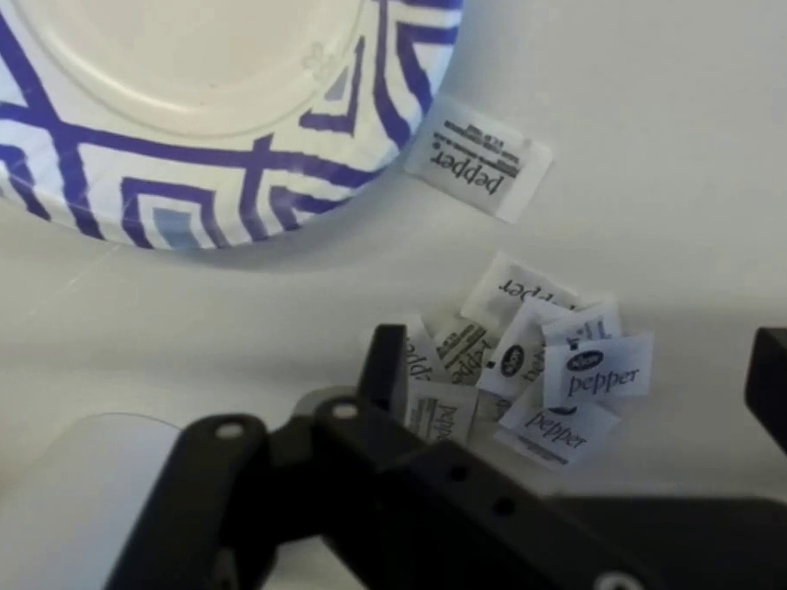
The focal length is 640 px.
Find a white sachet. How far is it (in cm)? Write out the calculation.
Position in the image: (596, 369)
Endpoints: (543, 379), (651, 364)
Size in pixels = √((651 − 543)² + (379 − 364)²) = 109 px
Real size ≈ 3.7 cm
Depth = focal length × real size ÷ size in pixels = 640 × 3.7 ÷ 109 = 21.7 cm
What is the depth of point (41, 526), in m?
0.18
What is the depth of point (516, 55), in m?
0.18
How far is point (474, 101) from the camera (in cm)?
18.2
